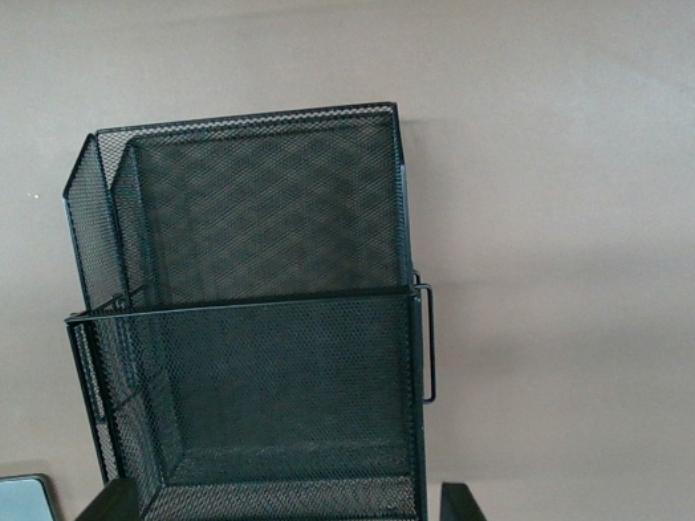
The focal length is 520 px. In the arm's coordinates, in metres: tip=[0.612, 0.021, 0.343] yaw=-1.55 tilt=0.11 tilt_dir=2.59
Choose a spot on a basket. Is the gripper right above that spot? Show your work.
Basket: pixel (247, 338)
Spot straight below the gripper: (334, 295)
Offset right in the image ≈ -0.088 m
Offset up in the image ≈ -0.043 m
Image right, in the arm's axes = (cos(yaw), sin(yaw)) = (cos(-1.55), sin(-1.55)) = (0.021, -1.000)
Image up, in the arm's axes = (-sin(yaw), cos(yaw)) = (1.000, 0.021)
Move = offset right × image right + offset up × image up = -0.088 × (0.021, -1.000) + (-0.043) × (1.000, 0.021) = (-0.045, 0.087) m
Goal = tip + move = (0.612, 0.021) + (-0.045, 0.087) = (0.567, 0.108) m
Length of the move = √((-0.045)² + 0.087²) = 0.098 m
Lined up (within 0.02 m)? 0.098 ≥ 0.02, so no
